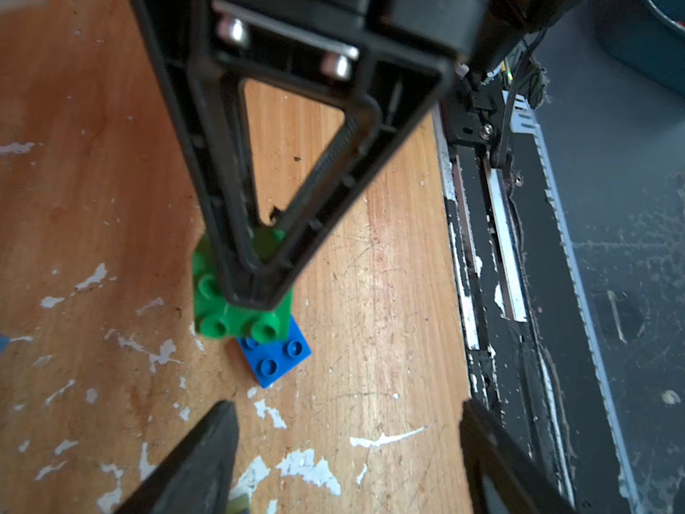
**Question:** What is the remaining forward travel for the fingers to reach the flat blue brick?
A. 0.071 m B. 0.127 m
**Answer:** A. 0.071 m

**Question:** Do we move right or left to line up with the flat blue brick?
A. right B. left
**Answer:** B. left

